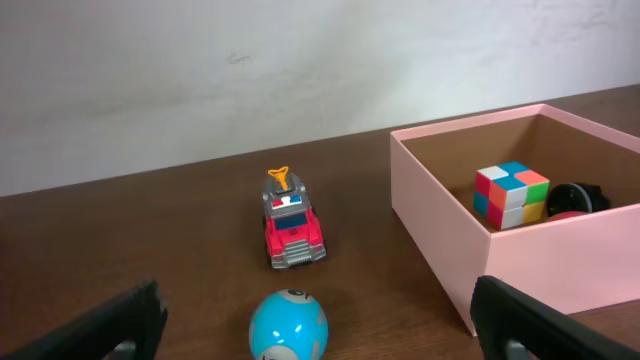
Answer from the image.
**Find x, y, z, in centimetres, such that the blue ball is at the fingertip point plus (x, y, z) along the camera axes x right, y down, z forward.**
(-2.0, 6.8, 13.1)

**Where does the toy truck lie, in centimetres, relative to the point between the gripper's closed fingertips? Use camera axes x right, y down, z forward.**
(-2.3, 3.2, 23.2)

